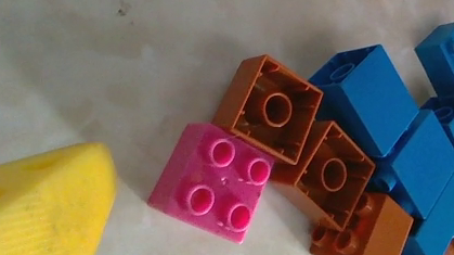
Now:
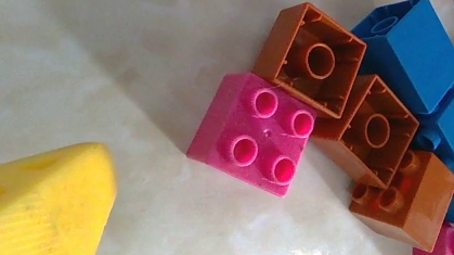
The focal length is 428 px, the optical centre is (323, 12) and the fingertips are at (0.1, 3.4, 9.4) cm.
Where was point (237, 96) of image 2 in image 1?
[196, 146]
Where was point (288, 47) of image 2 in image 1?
[246, 97]
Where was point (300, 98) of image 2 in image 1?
[257, 146]
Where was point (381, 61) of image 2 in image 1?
[337, 107]
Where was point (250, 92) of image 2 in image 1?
[208, 143]
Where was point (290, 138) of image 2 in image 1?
[247, 185]
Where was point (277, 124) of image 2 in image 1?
[235, 172]
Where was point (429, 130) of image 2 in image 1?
[384, 173]
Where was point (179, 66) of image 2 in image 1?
[142, 117]
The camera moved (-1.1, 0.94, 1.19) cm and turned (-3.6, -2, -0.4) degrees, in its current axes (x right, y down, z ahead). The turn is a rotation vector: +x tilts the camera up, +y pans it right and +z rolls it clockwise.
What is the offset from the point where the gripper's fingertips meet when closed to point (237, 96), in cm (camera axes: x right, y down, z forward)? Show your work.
Same point in image 1: (196, 146)
Lens distortion: small
Corrected for the turn = (196, 146) rotated by (3.6, 2, 0.4) degrees = (213, 115)
Shift in x = 213 - 237 = -24 px
Pixels from centre = 213 - 323 = -110 px
Depth = (focal length * move right - pixels from centre * move ahead) / shift = (428 * (-1.1) - (-110) * 1.19) / (-24) = (-470.8 - (-130.9)) / (-24) = -339.9 / (-24) = 14.2 cm
Right of the camera = (x - centre x) * depth / focal length = (237 - 323) * 14.2 / 428 = -2.9 cm
Down from the camera = (y - centre y) * depth / focal length = (96 - 12) * 14.2 / 428 = 2.8 cm
From the fingertips = (right, down, depth) - fingertips = (-2.9, 2.8, 14.2) - (0.1, 3.4, 9.4) = (-3.0, -0.6, 4.8) cm
Between the fingers? no
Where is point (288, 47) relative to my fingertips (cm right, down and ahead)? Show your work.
Same point in image 1: (246, 97)
Lens distortion: small
Corrected for the turn = (246, 97) rotated by (3.6, 2, 0.4) degrees = (262, 68)
Shift in x = 262 - 288 = -26 px
Pixels from centre = 262 - 323 = -61 px
Depth = (focal length * move right - pixels from centre * move ahead) / shift = (428 * (-1.1) - (-61) * 1.19) / (-26) = (-470.8 - (-72.59)) / (-26) = -398.21 / (-26) = 15.3 cm
Right of the camera = (x - centre x) * depth / focal length = (288 - 323) * 15.3 / 428 = -1.3 cm
Down from the camera = (y - centre y) * depth / focal length = (47 - 12) * 15.3 / 428 = 1.3 cm
From the fingertips = (right, down, depth) - fingertips = (-1.3, 1.3, 15.3) - (0.1, 3.4, 9.4) = (-1.4, -2.1, 5.9) cm
Between the fingers? no
